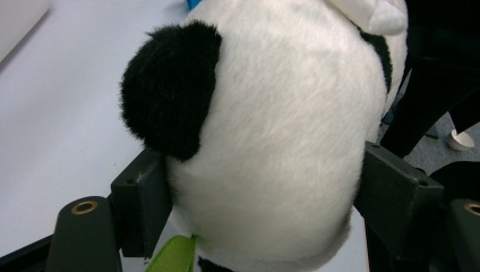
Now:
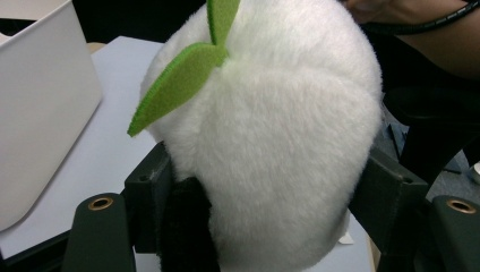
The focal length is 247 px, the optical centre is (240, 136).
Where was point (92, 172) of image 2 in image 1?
[35, 88]
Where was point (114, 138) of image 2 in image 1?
[67, 52]
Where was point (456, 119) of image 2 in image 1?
[466, 63]
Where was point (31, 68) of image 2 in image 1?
out of view
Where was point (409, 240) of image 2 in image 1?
on the gripper
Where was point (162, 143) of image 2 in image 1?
on the gripper
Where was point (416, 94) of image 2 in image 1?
[425, 33]
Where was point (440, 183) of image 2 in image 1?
[418, 146]
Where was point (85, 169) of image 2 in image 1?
[26, 84]
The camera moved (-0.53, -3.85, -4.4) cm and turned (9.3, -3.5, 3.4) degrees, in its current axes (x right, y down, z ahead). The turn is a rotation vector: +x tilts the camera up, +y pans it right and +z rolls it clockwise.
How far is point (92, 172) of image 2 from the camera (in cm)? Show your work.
Match in image 1: (35, 88)
Lens distortion: small
With the camera's turn undone = (35, 88) rotated by (-9.3, 3.5, -3.4) degrees = (61, 141)
Shift in x = 61 - 92 = -31 px
Pixels from centre = 61 - 240 = -179 px
Depth = (focal length * move right - pixels from centre * move ahead) / shift = (247 * (-0.53) - (-179) * (-4.4)) / (-31) = (-130.91 - 787.6) / (-31) = -918.51 / (-31) = 29.6 cm
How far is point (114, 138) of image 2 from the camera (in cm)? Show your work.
Match in image 1: (67, 52)
Lens distortion: small
With the camera's turn undone = (67, 52) rotated by (-9.3, 3.5, -3.4) degrees = (91, 106)
Shift in y = 106 - 138 = -32 px
Pixels from centre = 106 - 136 = -30 px
Depth = (focal length * move down - pixels from centre * move ahead) / shift = (247 * (-3.85) - (-30) * (-4.4)) / (-32) = (-950.95 - 132) / (-32) = -1082.95 / (-32) = 33.8 cm
